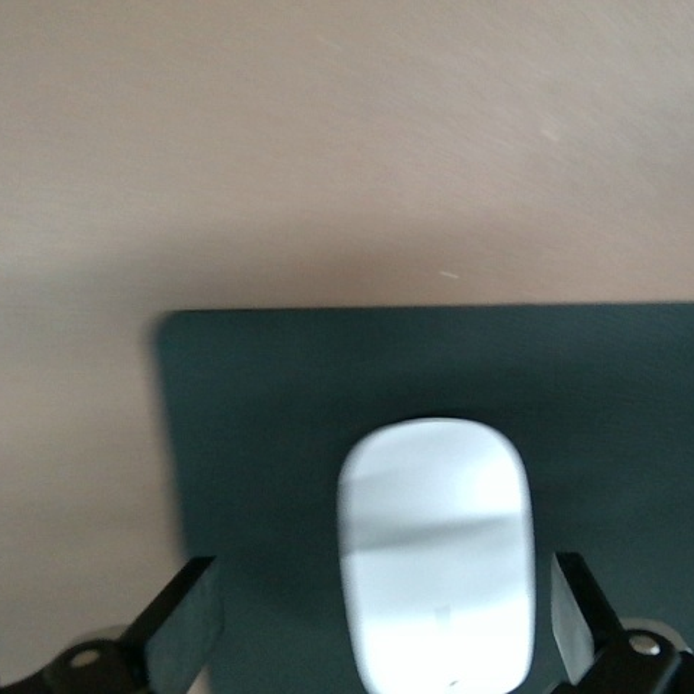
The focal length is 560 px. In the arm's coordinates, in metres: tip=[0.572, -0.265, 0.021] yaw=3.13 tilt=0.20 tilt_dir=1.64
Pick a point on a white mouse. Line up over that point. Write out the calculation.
White mouse: pixel (435, 551)
Where the gripper would land: (391, 538)
Offset right in the image ≈ 0.014 m
Offset up in the image ≈ -0.005 m
Image right, in the arm's axes = (cos(yaw), sin(yaw)) = (cos(3.13), sin(3.13)) = (-1.000, 0.012)
Image up, in the arm's axes = (-sin(yaw), cos(yaw)) = (-0.012, -1.000)
Move = offset right × image right + offset up × image up = 0.014 × (-1.000, 0.012) + (-0.005) × (-0.012, -1.000) = (-0.014, 0.005) m
Goal = tip + move = (0.572, -0.265) + (-0.014, 0.005) = (0.558, -0.260) m
Length of the move = √((-0.014)² + 0.005²) = 0.015 m
Lined up before the move (within 0.02 m)? 0.015 < 0.02, so yes
